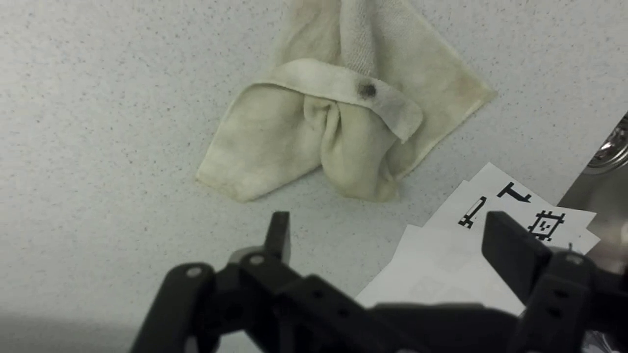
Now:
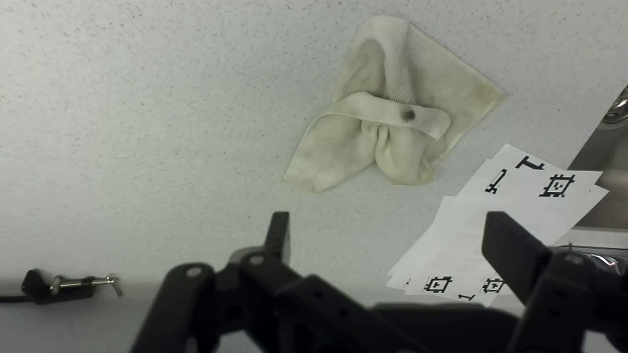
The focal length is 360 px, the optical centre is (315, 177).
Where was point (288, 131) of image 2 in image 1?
[204, 108]
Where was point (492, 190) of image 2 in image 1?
[467, 223]
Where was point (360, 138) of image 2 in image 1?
[303, 127]
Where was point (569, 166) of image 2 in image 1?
[559, 202]
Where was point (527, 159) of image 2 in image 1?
[511, 186]
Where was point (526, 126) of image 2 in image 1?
[514, 141]
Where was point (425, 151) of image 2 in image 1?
[387, 156]
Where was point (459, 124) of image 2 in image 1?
[433, 126]
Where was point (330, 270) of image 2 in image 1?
hidden
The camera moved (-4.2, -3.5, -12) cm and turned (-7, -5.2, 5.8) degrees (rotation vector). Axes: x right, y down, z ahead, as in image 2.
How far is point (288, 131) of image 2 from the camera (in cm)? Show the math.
Match in image 1: (204, 108)
Lens distortion: small
With the camera's turn undone = (204, 108) rotated by (7, 5.2, -5.8) degrees = (228, 74)
Disparity in x = 228 - 288 = -60 px
Pixels from centre = 228 - 315 = -87 px
Depth = (focal length · move right - pixels from centre · move ahead) / disparity = (360 · (-4.2) - (-87) · (-12)) / (-60) = (-1512 - 1044) / (-60) = -2556 / (-60) = 42.6 cm
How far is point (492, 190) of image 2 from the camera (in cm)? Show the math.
Match in image 1: (467, 223)
Lens distortion: small
With the camera's turn undone = (467, 223) rotated by (7, 5.2, -5.8) degrees = (508, 162)
Disparity in y = 162 - 190 = -28 px
Pixels from centre = 162 - 177 = -15 px
Depth = (focal length · move down - pixels from centre · move ahead) / disparity = (360 · (-3.5) - (-15) · (-12)) / (-28) = (-1260 - 180) / (-28) = -1440 / (-28) = 51.4 cm
